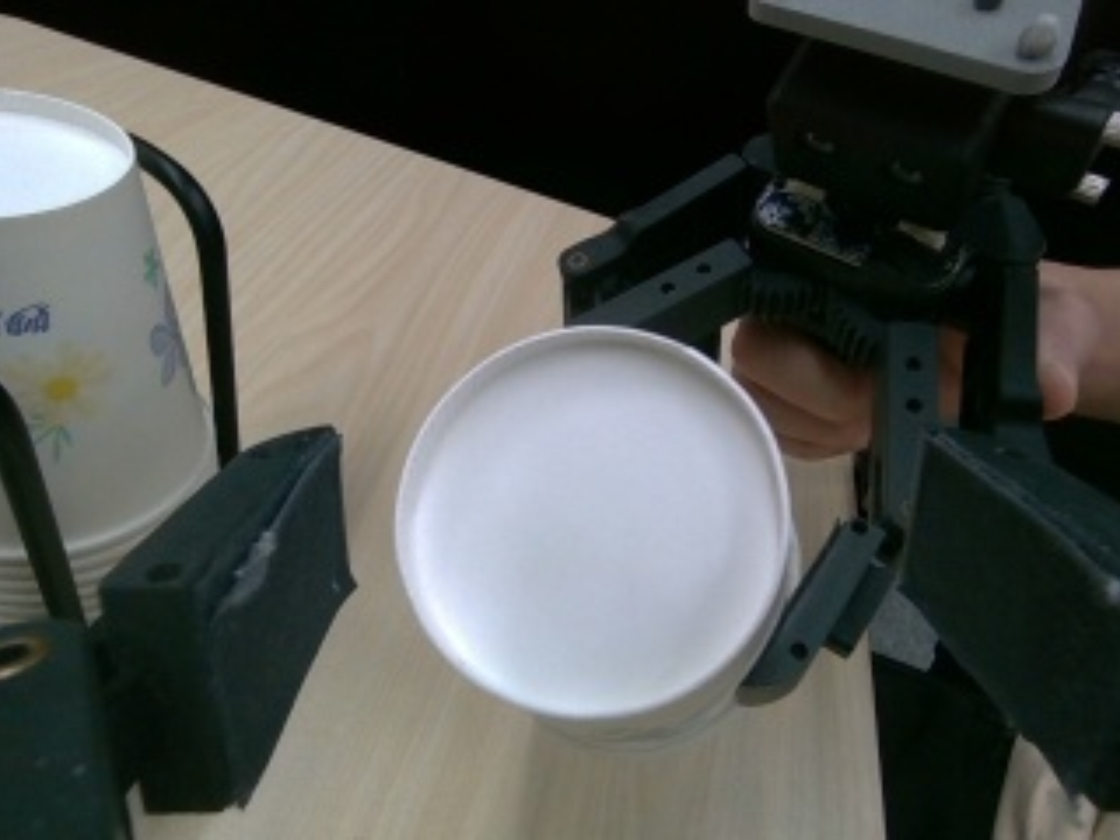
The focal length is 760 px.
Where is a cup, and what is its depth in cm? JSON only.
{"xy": [596, 530], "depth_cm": 10.2}
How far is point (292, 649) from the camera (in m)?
0.082
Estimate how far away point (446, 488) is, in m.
0.107
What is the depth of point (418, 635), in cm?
24.8
